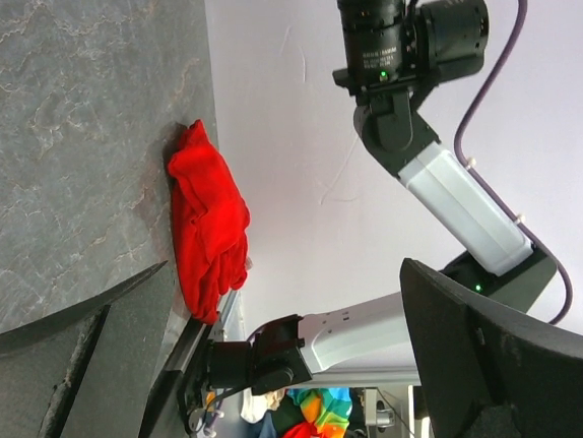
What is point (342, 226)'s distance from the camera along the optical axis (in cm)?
81.3

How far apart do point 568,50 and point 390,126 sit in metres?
0.56

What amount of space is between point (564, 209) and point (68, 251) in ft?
2.84

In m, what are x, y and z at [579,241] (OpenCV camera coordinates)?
(0.586, 0.045, 0.802)

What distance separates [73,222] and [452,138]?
678 mm

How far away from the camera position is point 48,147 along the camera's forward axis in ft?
0.81

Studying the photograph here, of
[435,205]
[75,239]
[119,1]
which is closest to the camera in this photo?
[75,239]

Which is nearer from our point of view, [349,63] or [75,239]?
[75,239]

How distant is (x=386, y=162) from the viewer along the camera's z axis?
39.1 centimetres

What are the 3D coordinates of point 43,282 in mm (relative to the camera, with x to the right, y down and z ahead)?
(-149, 38, 235)

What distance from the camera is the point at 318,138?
0.76 m

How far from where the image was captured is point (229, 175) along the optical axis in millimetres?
549

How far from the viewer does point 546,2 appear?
0.68 metres

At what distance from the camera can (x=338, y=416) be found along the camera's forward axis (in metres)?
0.93

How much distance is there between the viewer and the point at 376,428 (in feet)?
3.52

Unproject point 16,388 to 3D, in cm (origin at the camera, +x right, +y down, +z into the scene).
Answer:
(-4.6, 2.8, 6.5)

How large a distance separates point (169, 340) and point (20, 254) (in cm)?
25.3

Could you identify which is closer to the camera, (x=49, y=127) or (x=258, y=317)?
(x=49, y=127)

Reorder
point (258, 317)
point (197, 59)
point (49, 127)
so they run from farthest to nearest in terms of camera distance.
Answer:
1. point (258, 317)
2. point (197, 59)
3. point (49, 127)

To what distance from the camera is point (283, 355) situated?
0.51 m

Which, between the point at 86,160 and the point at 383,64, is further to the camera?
the point at 383,64

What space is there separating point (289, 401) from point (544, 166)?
0.74 meters

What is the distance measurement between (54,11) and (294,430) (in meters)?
0.90
